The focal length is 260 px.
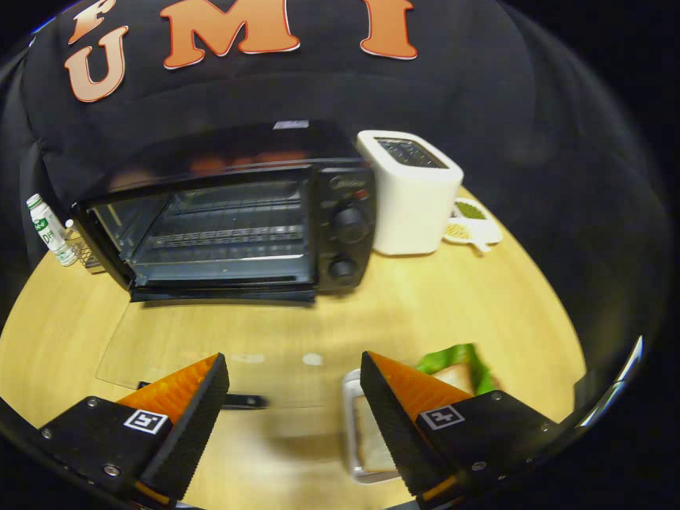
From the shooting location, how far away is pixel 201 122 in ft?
1.708

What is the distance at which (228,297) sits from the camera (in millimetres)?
290

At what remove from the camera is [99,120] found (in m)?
0.409

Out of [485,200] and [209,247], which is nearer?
[209,247]

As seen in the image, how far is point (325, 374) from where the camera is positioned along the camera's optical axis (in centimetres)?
25.7

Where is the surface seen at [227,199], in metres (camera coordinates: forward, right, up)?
(0.414, -0.194, 0.113)

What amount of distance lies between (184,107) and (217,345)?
0.652 meters

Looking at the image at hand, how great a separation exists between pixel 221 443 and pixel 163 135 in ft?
2.597

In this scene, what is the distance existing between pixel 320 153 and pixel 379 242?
197 millimetres

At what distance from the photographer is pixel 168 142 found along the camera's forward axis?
0.935 ft

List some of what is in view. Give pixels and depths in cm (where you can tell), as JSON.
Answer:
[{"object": "white pop-up toaster", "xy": [409, 198], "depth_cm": 32.1}, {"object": "small bottle", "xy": [50, 228]}, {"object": "wooden table", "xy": [472, 307], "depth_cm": 33.8}, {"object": "small metal tray", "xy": [353, 425], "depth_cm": 20.1}, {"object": "black toaster oven", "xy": [250, 221]}]

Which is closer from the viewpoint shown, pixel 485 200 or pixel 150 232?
pixel 150 232

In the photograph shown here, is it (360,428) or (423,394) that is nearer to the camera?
(423,394)

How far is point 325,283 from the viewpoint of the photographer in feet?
1.009

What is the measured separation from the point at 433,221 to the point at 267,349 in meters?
0.291

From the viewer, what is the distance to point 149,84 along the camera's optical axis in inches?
15.15

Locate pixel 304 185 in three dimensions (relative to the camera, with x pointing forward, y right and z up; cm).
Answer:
(21.3, -2.9, 6.8)

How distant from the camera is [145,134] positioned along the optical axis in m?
0.499
